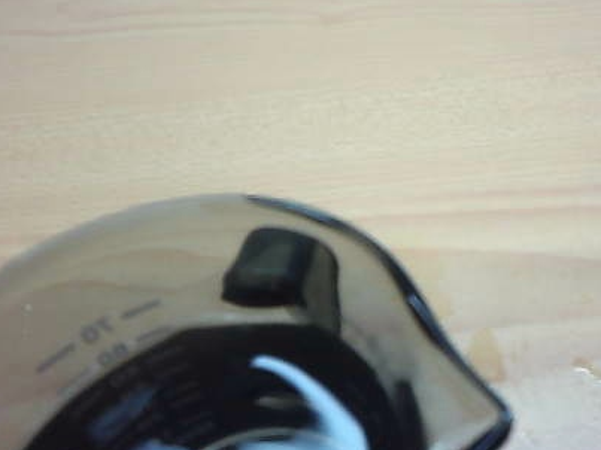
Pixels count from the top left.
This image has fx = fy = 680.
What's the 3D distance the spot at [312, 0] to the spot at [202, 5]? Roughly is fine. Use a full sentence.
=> As the crow flies, the spot at [312, 0] to the spot at [202, 5] is 5 centimetres.
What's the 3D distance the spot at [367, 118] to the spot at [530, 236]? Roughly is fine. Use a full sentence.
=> As the crow flies, the spot at [367, 118] to the spot at [530, 236] is 7 centimetres.
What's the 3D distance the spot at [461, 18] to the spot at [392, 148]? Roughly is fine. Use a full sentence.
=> As the crow flies, the spot at [461, 18] to the spot at [392, 148] is 8 centimetres.
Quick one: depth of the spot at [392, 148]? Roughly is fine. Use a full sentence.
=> The spot at [392, 148] appears at a camera distance of 19 centimetres.
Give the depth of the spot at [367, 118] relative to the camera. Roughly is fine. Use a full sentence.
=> The z-distance from the camera to the spot at [367, 118] is 20 centimetres.
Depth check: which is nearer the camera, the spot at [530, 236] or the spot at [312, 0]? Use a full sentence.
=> Checking the spot at [530, 236] against the spot at [312, 0], the one with less depth is the spot at [530, 236].
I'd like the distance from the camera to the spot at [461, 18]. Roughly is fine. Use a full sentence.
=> In this image, the depth of the spot at [461, 18] is roughly 24 centimetres.
